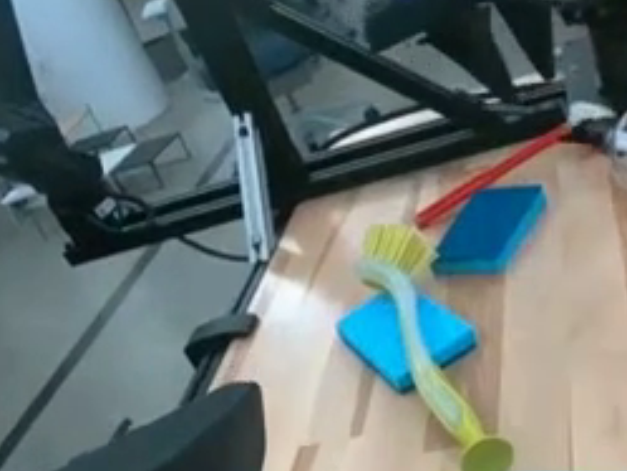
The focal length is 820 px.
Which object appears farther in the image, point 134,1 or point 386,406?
point 134,1

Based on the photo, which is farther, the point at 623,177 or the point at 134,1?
the point at 134,1

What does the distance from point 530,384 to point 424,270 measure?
0.184 meters

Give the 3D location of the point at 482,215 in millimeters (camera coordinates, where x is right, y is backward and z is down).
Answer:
(140, -665, -17)

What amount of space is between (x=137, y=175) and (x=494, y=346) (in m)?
3.400

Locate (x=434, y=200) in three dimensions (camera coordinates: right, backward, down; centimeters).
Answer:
(11.5, -76.2, -3.3)

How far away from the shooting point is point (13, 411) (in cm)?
256.6

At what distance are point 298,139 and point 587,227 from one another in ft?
1.221

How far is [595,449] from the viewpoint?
0.413 metres

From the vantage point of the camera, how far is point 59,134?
0.935 meters

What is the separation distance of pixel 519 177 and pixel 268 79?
0.925 feet

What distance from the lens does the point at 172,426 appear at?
0.095 metres

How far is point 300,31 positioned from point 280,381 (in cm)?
36.2

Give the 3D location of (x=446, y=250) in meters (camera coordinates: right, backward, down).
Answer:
(0.107, -0.643, 0.012)

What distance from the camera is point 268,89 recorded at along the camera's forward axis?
2.758 feet

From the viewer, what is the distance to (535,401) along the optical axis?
46.5 centimetres

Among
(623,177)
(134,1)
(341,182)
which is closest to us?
(623,177)

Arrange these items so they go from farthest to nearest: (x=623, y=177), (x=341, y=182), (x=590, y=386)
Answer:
(x=341, y=182) > (x=623, y=177) > (x=590, y=386)

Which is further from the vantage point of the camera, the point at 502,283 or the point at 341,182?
the point at 341,182

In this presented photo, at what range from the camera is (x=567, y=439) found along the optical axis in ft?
1.401

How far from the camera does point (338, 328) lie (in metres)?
0.605

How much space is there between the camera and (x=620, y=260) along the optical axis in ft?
1.792

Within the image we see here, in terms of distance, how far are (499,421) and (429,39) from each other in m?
0.285
